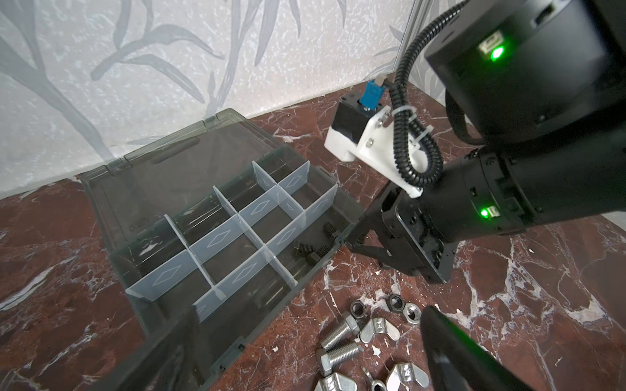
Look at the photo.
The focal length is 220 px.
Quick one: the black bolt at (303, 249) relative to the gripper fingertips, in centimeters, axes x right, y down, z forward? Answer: [-1.2, 2.6, 23.6]
